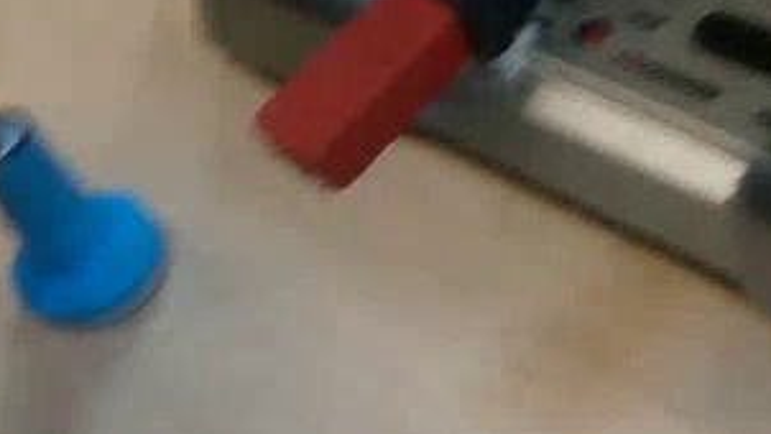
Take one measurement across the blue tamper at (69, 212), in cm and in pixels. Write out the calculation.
True size ≈ 7.3 cm
Endpoints: (26, 113), (117, 321)
Size in the image = √((117 - 26)² + (321 - 113)²) = 227 px
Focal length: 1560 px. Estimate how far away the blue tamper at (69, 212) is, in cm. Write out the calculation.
Distance from the camera = focal length · true size / size in the image = 1560 · 7.3 / 227 = 50.2 cm
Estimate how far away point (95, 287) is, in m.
0.493
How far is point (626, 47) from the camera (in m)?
0.453
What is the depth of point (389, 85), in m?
0.324
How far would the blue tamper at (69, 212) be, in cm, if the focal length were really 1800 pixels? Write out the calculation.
Distance from the camera = focal length · true size / size in the image = 1800 · 7.3 / 227 = 57.9 cm
